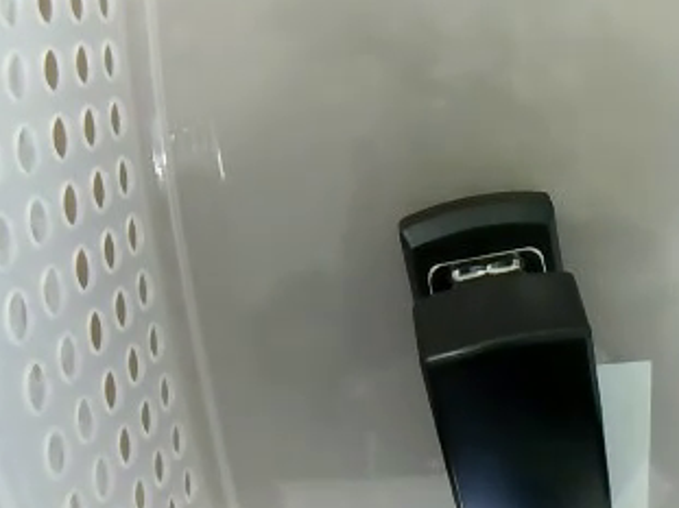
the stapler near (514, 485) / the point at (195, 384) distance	8 cm
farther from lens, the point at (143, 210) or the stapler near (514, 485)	The point at (143, 210)
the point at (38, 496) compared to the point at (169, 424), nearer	The point at (38, 496)
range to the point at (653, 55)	16 cm
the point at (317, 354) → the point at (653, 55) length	10 cm
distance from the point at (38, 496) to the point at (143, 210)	7 cm
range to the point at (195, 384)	18 cm
